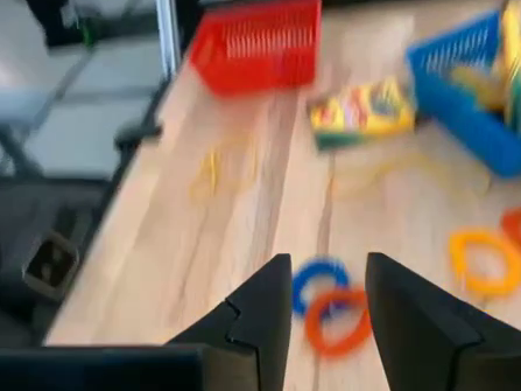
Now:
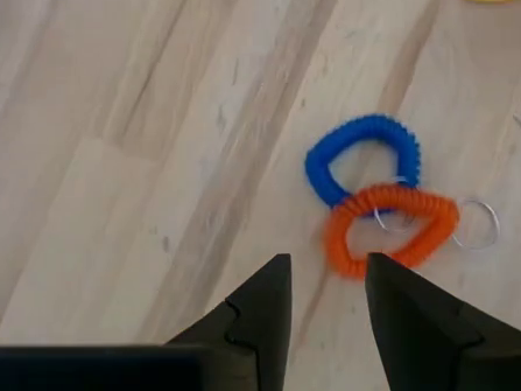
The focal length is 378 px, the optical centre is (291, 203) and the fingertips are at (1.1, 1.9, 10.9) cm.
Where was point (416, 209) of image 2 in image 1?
[354, 300]
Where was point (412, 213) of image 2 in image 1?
[353, 304]
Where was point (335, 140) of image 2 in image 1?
[297, 277]
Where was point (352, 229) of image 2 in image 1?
[323, 326]
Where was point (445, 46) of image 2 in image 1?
[341, 218]
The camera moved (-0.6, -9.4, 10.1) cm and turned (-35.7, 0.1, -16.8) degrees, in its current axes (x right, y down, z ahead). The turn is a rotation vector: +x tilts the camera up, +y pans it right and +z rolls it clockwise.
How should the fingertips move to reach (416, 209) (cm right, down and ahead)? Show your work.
Same point in image 1: (354, 300)
Lens distortion: small
With the camera's turn undone = (354, 300) rotated by (35.7, -0.1, 16.8) degrees = (359, 74)
Shift in y = 74 − 209 = -135 px
Pixels from centre = 74 − 203 = -129 px
Depth = (focal length × move down − pixels from centre × move ahead) ÷ shift = (378 × (-9.4) − (-129) × 10.1) ÷ (-135) = (-3553.2 − (-1302.9)) ÷ (-135) = -2250.3 ÷ (-135) = 16.7 cm
Right of the camera = (x − centre x) × depth ÷ focal length = (416 − 291) × 16.7 ÷ 378 = 5.5 cm
Down from the camera = (y − centre y) × depth ÷ focal length = (209 − 203) × 16.7 ÷ 378 = 0.3 cm
From the fingertips = (right, down, depth) − fingertips = (5.5, 0.3, 16.7) − (1.1, 1.9, 10.9) = (4.4, -1.6, 5.8) cm
Would closing now pinch that exact spot? no
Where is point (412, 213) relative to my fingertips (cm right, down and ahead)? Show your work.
Same point in image 1: (353, 304)
Lens distortion: small
With the camera's turn undone = (353, 304) rotated by (35.7, -0.1, 16.8) degrees = (357, 78)
Shift in y = 78 − 213 = -135 px
Pixels from centre = 78 − 203 = -125 px
Depth = (focal length × move down − pixels from centre × move ahead) ÷ shift = (378 × (-9.4) − (-125) × 10.1) ÷ (-135) = (-3553.2 − (-1262.5)) ÷ (-135) = -2290.7 ÷ (-135) = 17.0 cm
Right of the camera = (x − centre x) × depth ÷ focal length = (412 − 291) × 17.0 ÷ 378 = 5.4 cm
Down from the camera = (y − centre y) × depth ÷ focal length = (213 − 203) × 17.0 ÷ 378 = 0.4 cm
From the fingertips = (right, down, depth) − fingertips = (5.4, 0.4, 17.0) − (1.1, 1.9, 10.9) = (4.3, -1.5, 6.1) cm
Would closing now pinch that exact spot? no
